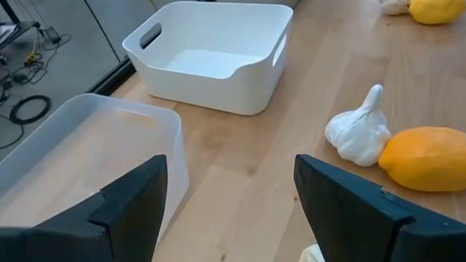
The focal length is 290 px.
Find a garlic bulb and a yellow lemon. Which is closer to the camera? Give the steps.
Garlic bulb: pixel (356, 131), depth ~ 25.9 cm
Yellow lemon: pixel (431, 159), depth ~ 22.1 cm
Comparison: 22.1 < 25.9
Closer: yellow lemon
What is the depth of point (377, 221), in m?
0.063
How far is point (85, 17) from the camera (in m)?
2.925
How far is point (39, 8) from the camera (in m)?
3.332
